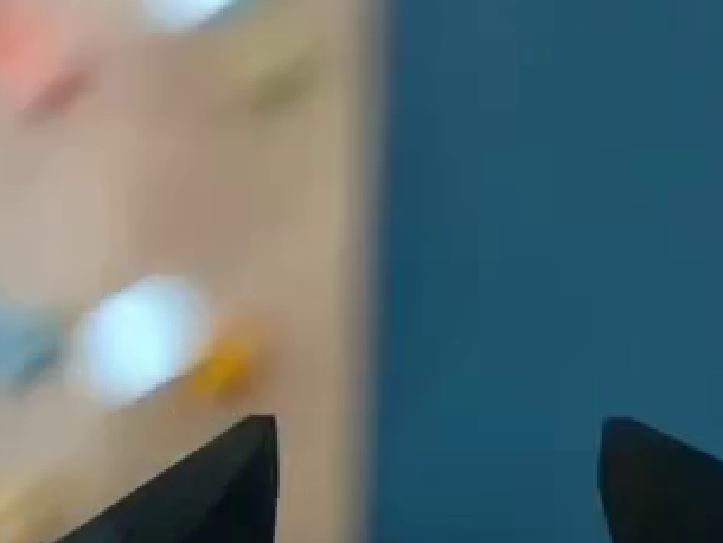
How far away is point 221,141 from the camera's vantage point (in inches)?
10.25

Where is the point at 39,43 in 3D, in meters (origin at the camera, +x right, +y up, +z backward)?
(-0.113, 0.079, -0.273)

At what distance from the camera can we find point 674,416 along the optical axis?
1.172 feet

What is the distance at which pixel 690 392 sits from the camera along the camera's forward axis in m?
0.358

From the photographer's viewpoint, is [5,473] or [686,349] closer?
[5,473]

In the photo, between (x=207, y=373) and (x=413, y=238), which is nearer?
(x=207, y=373)

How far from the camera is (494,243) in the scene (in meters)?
0.389

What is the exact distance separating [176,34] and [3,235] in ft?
0.300

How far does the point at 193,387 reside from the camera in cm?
24.4

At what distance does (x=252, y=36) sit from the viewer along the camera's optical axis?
26.6 centimetres

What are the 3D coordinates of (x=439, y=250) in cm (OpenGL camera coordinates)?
(4.0, 1.0, -39.3)

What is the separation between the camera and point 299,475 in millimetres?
233

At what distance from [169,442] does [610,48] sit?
0.299 m

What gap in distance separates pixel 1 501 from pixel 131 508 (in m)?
0.202

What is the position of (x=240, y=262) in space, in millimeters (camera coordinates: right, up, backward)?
(-39, 3, -251)

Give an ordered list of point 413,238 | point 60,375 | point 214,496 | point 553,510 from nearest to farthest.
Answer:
point 214,496, point 60,375, point 553,510, point 413,238

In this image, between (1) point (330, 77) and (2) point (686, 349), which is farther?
(2) point (686, 349)

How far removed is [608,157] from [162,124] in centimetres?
22.8

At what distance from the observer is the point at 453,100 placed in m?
0.408

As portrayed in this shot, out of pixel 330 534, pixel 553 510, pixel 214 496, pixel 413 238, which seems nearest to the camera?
pixel 214 496

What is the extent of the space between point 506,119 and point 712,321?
0.143 meters

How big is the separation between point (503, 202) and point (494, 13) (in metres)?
0.105

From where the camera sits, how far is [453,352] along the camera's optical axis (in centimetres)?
38.1
